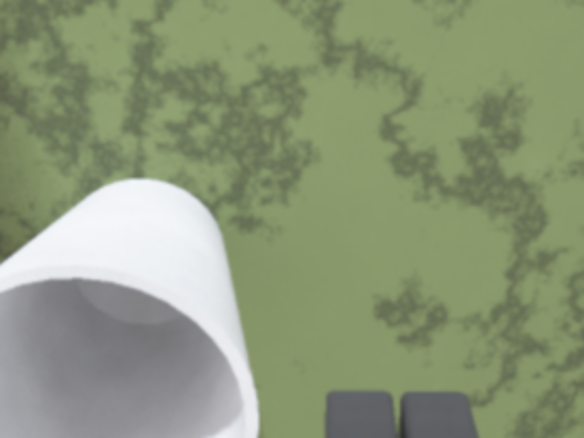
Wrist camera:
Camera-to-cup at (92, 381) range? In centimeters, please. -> Roughly 24.3 centimetres from the viewpoint.
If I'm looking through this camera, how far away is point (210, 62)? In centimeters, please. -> It's about 24.8 centimetres away.
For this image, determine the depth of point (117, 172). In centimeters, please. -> It's roughly 26.0 centimetres from the lens.
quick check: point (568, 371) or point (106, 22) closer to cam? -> Should be point (106, 22).
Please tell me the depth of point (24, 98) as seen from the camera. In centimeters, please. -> It's about 25.0 centimetres away.
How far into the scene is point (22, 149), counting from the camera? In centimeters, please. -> Roughly 25.6 centimetres from the viewpoint.
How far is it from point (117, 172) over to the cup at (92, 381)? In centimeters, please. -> Looks like 7.0 centimetres.
